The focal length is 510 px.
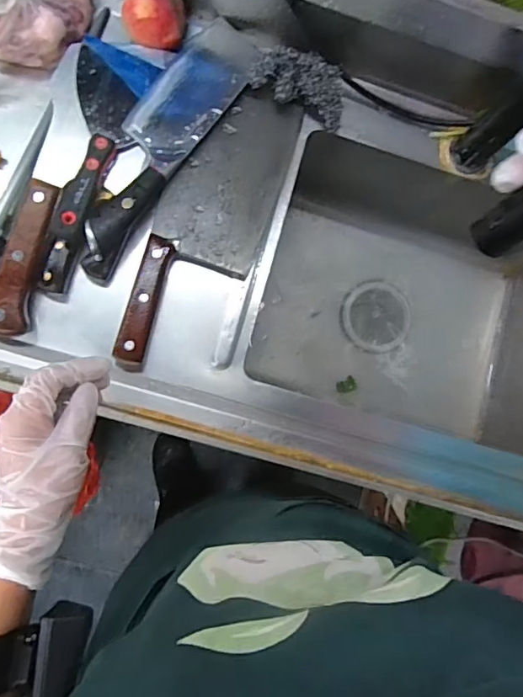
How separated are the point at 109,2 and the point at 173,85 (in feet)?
0.47

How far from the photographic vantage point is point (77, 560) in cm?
129.7

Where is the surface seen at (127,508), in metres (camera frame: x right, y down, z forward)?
(-0.348, 0.414, 1.323)

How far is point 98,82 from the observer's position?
529 millimetres

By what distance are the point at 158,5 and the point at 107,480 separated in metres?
1.11

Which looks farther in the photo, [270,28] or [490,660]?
[270,28]

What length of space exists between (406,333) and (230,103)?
0.44 metres

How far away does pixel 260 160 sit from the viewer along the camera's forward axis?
57.3 centimetres

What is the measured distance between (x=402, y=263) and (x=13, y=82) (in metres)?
0.59

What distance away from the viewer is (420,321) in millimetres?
811

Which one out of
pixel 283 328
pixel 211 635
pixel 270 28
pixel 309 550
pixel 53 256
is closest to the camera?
pixel 211 635

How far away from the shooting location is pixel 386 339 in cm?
80.4

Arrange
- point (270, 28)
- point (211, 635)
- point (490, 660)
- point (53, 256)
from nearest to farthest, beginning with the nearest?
point (490, 660) → point (211, 635) → point (53, 256) → point (270, 28)

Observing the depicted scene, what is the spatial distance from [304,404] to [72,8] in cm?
50.0

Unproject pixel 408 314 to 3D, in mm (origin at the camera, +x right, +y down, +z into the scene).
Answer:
(235, -55, 809)

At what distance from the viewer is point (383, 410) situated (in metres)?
0.79

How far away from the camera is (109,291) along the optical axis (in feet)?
1.85

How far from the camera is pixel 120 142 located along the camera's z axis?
52.8cm

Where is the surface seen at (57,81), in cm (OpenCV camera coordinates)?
(-21.8, -28.6, 52.8)

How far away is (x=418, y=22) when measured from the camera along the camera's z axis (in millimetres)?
515

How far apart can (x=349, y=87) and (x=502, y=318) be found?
1.439 feet

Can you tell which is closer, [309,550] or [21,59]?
[309,550]

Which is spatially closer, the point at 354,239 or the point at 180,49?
the point at 180,49
